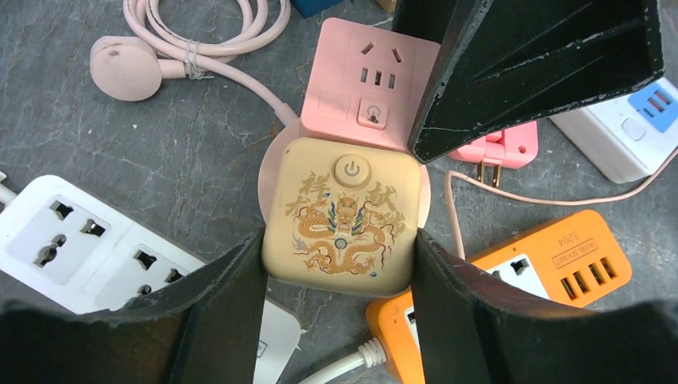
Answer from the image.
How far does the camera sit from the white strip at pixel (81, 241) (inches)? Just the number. 6.7
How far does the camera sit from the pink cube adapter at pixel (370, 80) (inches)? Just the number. 5.9
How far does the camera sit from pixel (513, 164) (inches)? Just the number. 9.4
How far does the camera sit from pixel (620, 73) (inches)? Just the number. 4.2
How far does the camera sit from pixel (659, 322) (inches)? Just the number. 1.4
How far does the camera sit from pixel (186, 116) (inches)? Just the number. 8.9
